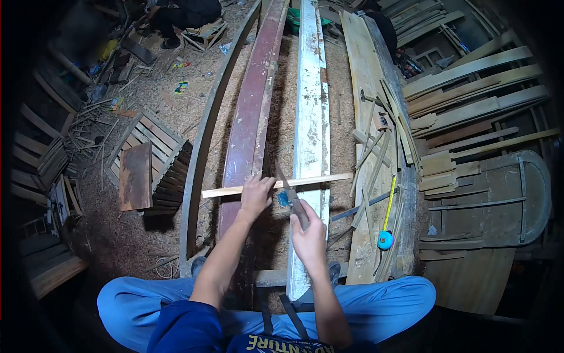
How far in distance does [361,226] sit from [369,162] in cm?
28.2

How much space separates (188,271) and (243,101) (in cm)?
66.5

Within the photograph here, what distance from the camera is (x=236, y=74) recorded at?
1226 millimetres

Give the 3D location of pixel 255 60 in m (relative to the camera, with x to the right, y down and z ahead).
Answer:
(-0.149, -0.534, 0.662)

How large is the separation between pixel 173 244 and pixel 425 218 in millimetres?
2363

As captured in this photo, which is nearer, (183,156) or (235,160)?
(235,160)

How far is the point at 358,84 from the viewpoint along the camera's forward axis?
81.6 cm

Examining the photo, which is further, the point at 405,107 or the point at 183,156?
the point at 405,107

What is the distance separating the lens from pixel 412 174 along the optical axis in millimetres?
805

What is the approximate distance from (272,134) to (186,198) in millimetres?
684

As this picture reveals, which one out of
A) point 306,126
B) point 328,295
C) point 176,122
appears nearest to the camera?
point 328,295

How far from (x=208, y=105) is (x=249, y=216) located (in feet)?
1.558

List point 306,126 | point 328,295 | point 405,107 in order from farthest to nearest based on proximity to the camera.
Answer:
point 405,107 > point 306,126 > point 328,295

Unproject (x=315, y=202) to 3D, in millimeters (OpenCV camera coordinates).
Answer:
(97, 75, 643)

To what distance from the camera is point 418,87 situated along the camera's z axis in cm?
147.1

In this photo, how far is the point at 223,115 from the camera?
3.715ft

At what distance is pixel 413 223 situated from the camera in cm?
75.4

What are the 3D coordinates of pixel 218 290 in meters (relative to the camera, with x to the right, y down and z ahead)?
(-0.133, 0.204, 0.277)

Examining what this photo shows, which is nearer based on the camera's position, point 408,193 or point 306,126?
point 306,126

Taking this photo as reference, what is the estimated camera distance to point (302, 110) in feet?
2.237

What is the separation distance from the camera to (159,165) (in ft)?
2.205

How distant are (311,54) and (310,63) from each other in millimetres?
75

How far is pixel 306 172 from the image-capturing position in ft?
2.107
